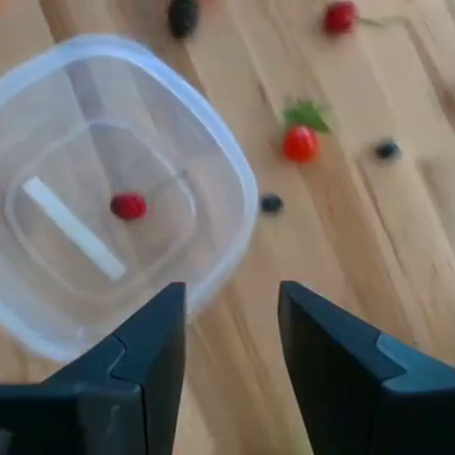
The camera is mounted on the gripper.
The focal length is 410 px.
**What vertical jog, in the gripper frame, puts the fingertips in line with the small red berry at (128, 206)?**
Down by 2.6 centimetres

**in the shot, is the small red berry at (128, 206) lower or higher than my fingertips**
Higher

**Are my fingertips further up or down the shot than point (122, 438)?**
Up

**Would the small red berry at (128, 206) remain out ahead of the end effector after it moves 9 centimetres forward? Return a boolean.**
True

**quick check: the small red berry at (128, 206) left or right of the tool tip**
left

